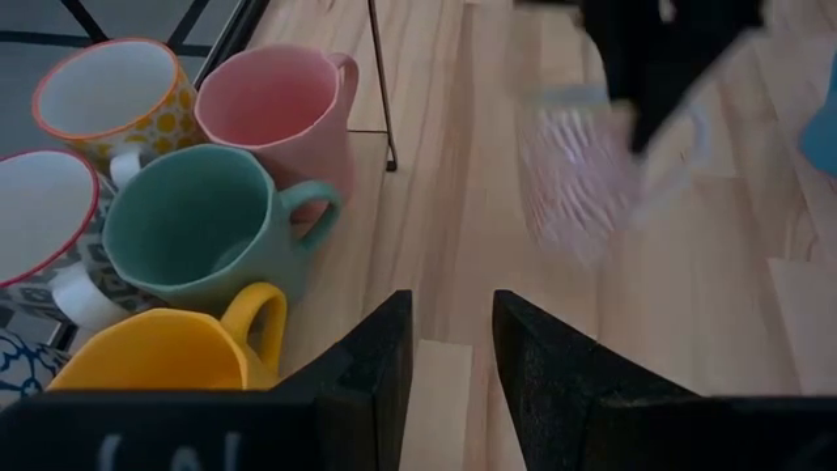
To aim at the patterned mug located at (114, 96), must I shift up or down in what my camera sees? up
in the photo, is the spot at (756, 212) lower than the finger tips no
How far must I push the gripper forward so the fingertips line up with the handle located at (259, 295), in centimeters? 9.4 cm
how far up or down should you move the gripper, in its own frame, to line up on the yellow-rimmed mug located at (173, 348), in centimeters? 6.7 cm down
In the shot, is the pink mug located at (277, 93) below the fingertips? no
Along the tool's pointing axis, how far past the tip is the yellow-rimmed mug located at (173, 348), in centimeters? 8.1 cm
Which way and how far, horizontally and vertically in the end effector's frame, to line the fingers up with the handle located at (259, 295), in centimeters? 9.2 cm left; 4.3 cm down
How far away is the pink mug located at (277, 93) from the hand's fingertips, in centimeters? 23.8 cm
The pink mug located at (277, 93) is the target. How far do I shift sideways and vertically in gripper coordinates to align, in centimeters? 10.8 cm left; 5.1 cm up
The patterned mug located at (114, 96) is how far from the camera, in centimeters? 26.2 cm
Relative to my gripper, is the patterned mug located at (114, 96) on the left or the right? left
